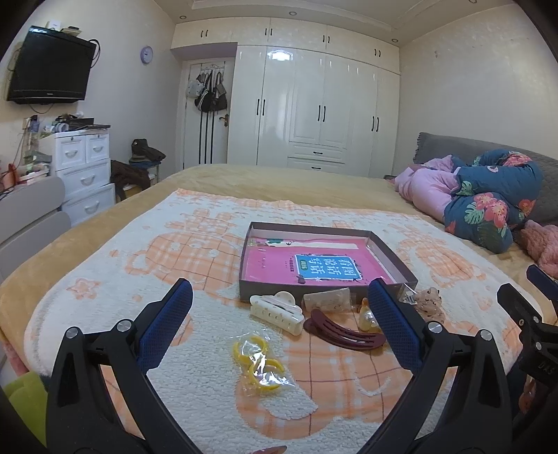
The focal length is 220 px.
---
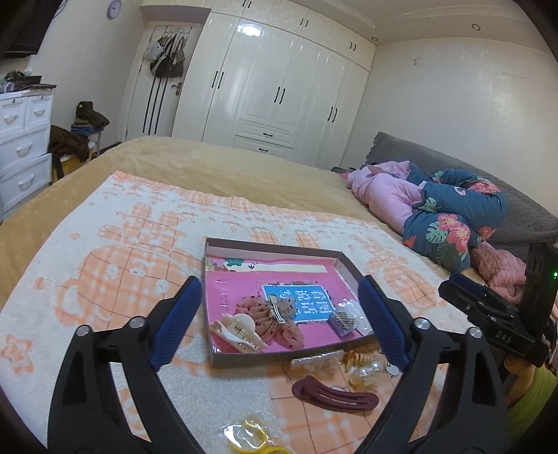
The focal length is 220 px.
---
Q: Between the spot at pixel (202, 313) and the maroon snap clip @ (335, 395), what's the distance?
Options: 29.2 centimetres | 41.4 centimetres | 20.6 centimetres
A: 20.6 centimetres
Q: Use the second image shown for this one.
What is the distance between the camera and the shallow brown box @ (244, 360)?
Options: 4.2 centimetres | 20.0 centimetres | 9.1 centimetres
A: 20.0 centimetres
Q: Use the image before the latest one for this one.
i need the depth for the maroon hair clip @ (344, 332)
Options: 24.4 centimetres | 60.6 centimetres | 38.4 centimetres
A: 24.4 centimetres
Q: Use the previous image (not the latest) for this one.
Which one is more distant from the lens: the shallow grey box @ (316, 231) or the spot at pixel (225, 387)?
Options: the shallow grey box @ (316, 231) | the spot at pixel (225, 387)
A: the shallow grey box @ (316, 231)
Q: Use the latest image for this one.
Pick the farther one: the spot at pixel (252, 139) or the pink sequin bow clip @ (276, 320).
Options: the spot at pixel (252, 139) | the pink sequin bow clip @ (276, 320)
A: the spot at pixel (252, 139)
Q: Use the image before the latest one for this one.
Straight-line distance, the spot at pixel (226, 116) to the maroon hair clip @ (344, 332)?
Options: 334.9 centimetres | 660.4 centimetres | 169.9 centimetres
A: 334.9 centimetres
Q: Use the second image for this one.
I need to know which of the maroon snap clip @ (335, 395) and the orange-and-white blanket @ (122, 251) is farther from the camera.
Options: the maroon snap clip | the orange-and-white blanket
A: the orange-and-white blanket
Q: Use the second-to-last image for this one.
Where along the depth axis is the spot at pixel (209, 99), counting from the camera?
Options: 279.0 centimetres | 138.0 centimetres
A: 279.0 centimetres
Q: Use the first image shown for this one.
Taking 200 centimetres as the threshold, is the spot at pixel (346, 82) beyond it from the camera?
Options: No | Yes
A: Yes
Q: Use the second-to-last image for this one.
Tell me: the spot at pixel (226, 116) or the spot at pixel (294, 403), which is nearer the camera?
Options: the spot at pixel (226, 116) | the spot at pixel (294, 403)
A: the spot at pixel (294, 403)
